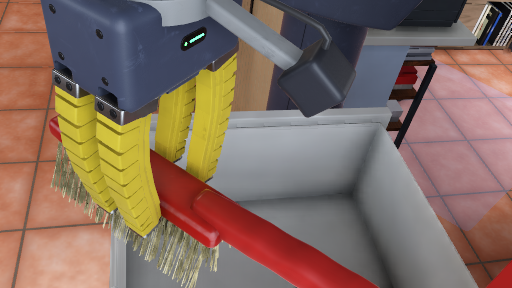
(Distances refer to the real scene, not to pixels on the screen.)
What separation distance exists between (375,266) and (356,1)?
14.51 inches

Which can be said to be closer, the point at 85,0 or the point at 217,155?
the point at 85,0

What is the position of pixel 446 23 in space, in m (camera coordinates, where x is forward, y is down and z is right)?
(1.384, -0.367, 0.581)

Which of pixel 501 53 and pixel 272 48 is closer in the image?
pixel 272 48

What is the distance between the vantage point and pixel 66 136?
0.245m

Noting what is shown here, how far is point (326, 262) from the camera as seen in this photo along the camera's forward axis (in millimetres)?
260

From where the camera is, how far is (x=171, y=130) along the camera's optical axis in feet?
1.036

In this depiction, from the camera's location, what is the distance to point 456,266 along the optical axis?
454 mm

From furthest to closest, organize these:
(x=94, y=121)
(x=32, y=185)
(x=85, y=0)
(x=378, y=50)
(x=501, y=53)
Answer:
(x=501, y=53), (x=32, y=185), (x=378, y=50), (x=94, y=121), (x=85, y=0)

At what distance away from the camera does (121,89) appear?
7.87 inches

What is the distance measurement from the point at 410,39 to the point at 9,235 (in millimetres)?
1446

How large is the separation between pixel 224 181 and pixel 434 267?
277 millimetres

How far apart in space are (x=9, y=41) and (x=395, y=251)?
239.0 cm

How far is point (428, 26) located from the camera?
1379 mm

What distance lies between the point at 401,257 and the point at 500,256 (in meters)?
1.439

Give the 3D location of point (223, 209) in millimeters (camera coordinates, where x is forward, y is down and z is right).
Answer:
(283, 41, -20)

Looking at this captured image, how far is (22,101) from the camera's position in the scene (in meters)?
2.031

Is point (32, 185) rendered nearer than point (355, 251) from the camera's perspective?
No

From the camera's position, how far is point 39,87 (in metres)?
2.115

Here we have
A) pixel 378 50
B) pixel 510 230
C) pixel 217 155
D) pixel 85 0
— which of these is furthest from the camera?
pixel 510 230

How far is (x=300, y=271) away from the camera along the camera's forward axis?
256mm

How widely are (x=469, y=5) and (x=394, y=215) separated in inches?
98.51

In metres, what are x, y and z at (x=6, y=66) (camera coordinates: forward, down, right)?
(2.198, -0.375, -1.208)
